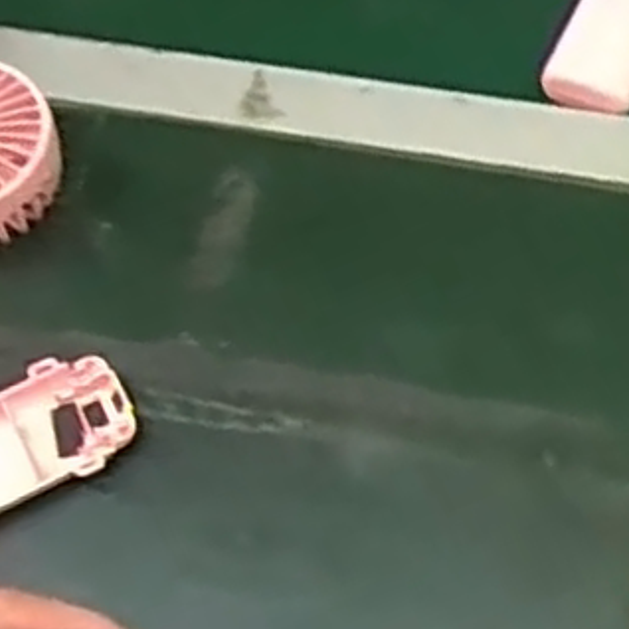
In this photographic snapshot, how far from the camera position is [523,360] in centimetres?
53.6

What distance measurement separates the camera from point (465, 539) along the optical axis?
502 mm

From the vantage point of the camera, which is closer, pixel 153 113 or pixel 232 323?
pixel 232 323

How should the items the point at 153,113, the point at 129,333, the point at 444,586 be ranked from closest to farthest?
the point at 444,586
the point at 129,333
the point at 153,113

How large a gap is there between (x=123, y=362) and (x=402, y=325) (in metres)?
0.117

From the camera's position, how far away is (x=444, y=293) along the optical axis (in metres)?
0.553

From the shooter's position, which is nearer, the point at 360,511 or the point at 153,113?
the point at 360,511

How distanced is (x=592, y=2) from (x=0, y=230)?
0.982 ft

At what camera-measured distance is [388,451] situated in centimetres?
52.3

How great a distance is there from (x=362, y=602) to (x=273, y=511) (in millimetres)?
51

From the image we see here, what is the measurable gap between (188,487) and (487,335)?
0.137 metres

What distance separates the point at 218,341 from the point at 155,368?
0.095ft

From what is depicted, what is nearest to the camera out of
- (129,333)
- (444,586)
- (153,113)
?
(444,586)

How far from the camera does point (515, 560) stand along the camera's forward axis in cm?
49.3

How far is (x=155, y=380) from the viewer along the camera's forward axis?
0.537 m

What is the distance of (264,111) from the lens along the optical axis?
2.005 ft

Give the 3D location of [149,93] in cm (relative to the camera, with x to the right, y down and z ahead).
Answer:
(-7.9, -10.6, 62.3)

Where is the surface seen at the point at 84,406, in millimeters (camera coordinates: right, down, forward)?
(-93, 37, 535)

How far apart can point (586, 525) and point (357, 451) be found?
0.312 ft

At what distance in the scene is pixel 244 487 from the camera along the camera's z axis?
0.520m

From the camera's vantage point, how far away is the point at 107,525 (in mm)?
513

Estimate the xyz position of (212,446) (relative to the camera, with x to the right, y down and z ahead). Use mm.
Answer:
(-41, 52, 528)

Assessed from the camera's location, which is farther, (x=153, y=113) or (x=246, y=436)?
(x=153, y=113)
